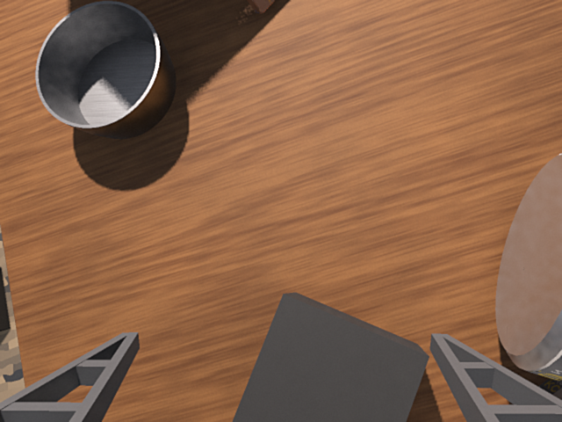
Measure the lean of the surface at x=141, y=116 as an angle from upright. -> 6 deg
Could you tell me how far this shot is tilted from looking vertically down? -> 14 deg
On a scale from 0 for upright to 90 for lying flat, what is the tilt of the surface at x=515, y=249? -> 0 deg
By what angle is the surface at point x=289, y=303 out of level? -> 0 deg
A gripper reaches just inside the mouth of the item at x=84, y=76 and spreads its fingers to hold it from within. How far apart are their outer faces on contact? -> 3 inches
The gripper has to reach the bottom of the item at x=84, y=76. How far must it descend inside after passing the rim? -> 1 inch
